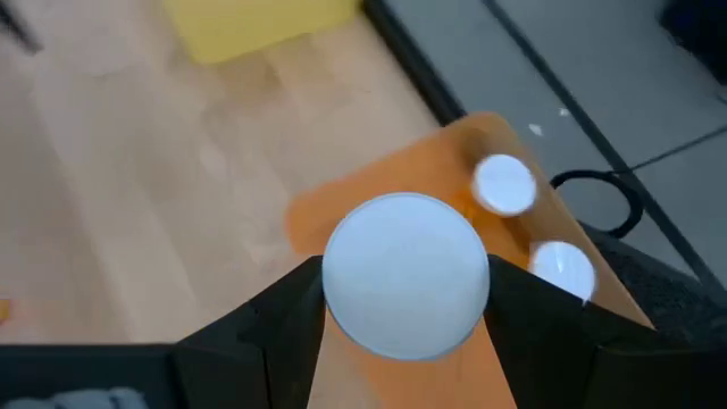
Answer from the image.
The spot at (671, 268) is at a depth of 0.669 meters.
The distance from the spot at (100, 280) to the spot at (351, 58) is 0.279 meters.
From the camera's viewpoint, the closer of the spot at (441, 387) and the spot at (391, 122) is the spot at (441, 387).
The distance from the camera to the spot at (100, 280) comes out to 0.258 meters.
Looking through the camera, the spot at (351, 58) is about 0.355 meters away.
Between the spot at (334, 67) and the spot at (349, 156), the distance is 0.093 meters.
